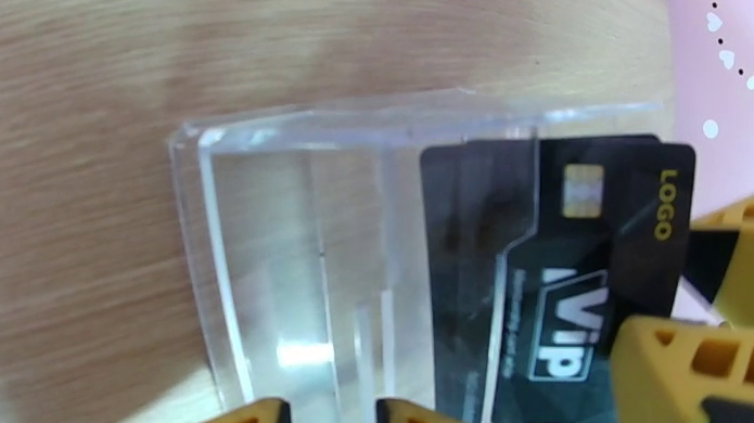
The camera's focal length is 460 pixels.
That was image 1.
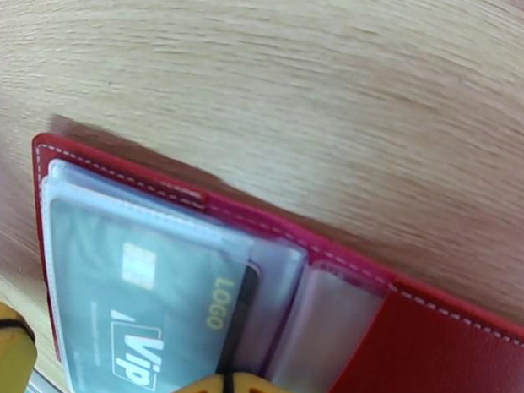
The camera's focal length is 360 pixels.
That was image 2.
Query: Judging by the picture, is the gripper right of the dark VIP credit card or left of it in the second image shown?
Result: Right
